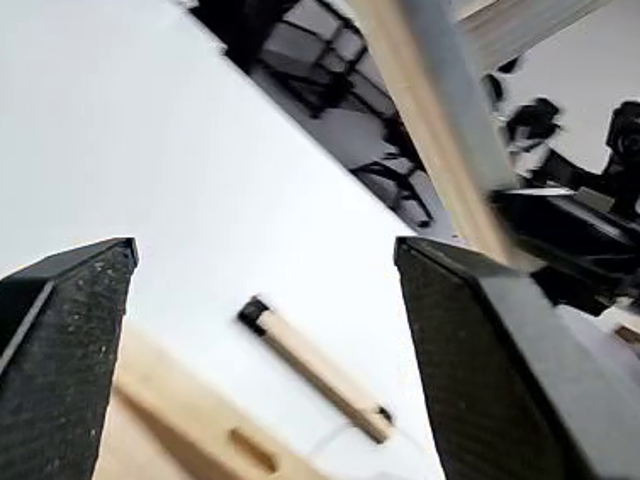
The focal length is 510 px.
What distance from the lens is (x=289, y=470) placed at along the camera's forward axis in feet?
0.87

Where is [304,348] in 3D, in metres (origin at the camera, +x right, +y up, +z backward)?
(-0.011, -0.075, -0.363)

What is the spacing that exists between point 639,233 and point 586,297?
0.04 metres

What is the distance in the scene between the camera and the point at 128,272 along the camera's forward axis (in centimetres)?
9.7

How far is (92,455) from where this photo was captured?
0.262 ft

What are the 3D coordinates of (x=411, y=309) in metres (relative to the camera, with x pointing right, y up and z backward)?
(0.016, -0.013, -0.097)

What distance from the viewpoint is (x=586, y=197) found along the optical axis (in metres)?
0.26

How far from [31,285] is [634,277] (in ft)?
0.86

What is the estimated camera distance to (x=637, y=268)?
0.26m

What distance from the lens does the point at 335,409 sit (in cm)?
36.0

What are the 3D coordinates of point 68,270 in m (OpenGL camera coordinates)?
(-0.037, -0.005, -0.072)

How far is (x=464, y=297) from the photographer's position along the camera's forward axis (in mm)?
74

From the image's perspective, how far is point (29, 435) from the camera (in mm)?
60

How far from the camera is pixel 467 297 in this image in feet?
0.24
